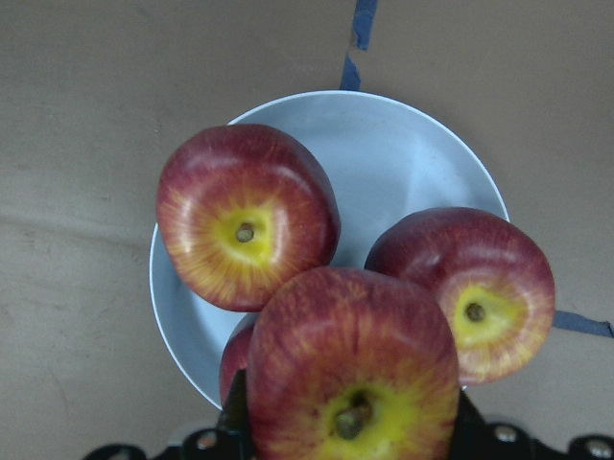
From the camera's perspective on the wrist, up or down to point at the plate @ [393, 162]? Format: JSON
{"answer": "up"}
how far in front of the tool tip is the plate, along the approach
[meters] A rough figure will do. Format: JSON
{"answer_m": 0.08}
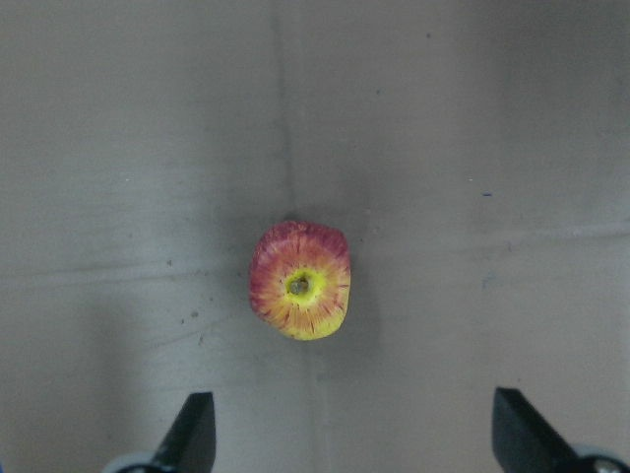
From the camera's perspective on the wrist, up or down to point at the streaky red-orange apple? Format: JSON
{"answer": "up"}
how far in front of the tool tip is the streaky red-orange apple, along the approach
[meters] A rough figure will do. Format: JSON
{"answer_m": 0.09}
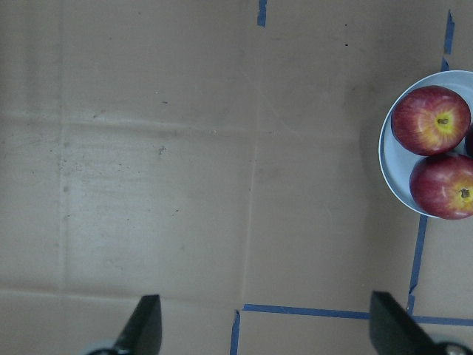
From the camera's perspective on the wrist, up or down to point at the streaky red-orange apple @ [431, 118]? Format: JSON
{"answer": "up"}
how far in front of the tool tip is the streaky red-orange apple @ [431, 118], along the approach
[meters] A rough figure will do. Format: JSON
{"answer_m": 0.22}
